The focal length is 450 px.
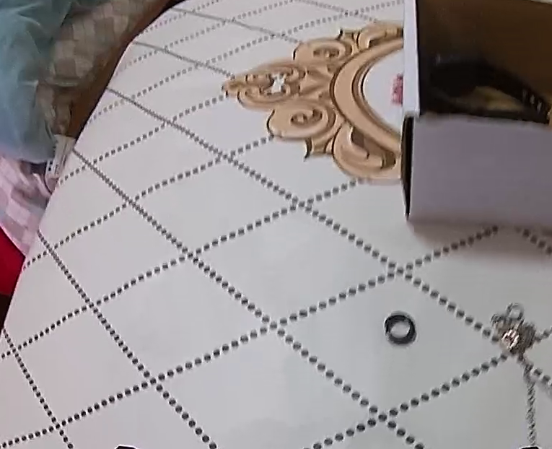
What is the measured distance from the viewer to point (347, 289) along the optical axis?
19.7 cm

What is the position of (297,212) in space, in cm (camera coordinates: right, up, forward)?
(1.1, 0.6, 22.8)

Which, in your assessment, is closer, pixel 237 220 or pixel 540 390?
pixel 540 390

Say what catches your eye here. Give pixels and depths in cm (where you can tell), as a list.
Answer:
- fine necklace (530, 380)
- black ring (400, 329)
- white table (249, 264): 21.6 cm

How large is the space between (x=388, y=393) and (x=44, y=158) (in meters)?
0.386

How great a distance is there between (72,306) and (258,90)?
0.180 meters

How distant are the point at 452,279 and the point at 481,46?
0.485 ft

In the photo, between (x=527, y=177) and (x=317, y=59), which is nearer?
(x=527, y=177)

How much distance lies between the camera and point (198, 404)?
0.181 metres

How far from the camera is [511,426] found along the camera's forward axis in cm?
14.5

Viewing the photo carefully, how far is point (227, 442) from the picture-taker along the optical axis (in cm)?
16.9

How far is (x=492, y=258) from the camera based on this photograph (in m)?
0.189

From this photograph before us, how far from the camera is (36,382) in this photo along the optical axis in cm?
20.7

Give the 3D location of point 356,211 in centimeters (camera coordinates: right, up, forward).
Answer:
(4.0, 0.7, 22.0)

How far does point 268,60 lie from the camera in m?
0.315

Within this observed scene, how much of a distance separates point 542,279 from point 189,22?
1.199 feet

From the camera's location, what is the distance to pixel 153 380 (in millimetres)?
192
